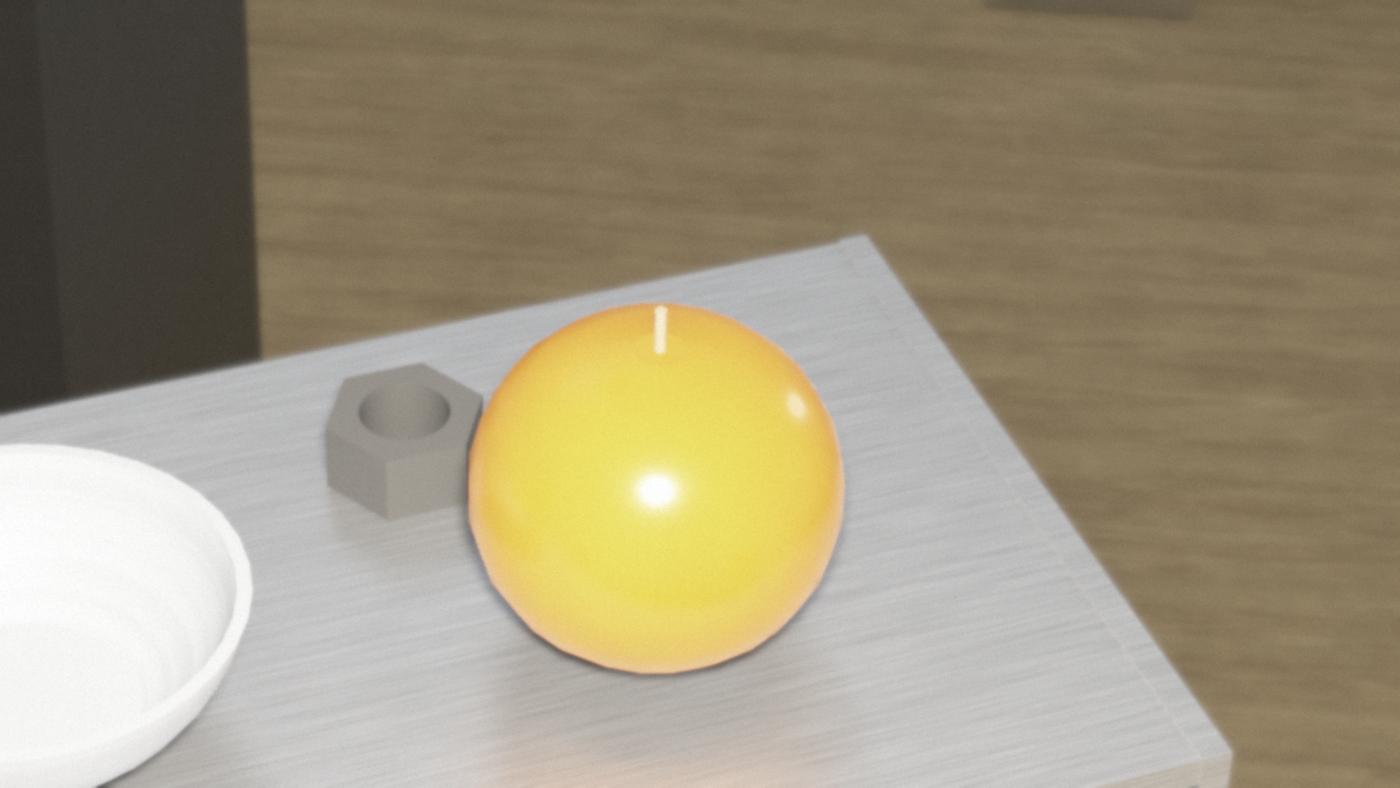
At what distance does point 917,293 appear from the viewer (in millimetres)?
3340

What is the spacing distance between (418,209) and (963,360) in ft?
1.562

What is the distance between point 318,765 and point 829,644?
115mm

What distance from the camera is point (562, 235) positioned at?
338.9 centimetres

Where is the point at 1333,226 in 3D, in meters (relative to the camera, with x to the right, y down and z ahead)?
(0.522, -0.138, 3.429)

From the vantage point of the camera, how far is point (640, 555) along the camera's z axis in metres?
0.847

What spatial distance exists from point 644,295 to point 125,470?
161mm

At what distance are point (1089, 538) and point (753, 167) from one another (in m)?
0.534

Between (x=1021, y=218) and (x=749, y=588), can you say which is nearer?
(x=749, y=588)

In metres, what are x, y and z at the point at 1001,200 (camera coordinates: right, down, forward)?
(0.249, -0.160, 3.445)

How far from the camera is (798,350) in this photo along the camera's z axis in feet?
3.231

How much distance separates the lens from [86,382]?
2.099 metres

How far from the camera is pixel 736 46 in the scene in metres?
3.618

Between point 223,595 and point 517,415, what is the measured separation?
7.3cm

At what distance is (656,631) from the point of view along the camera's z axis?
2.812 feet

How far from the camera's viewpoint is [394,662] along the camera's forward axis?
2.931ft

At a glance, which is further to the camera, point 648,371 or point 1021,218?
point 1021,218

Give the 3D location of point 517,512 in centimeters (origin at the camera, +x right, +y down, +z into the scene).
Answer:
(-3.8, 2.4, 85.6)

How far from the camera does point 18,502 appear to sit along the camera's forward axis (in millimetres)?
896
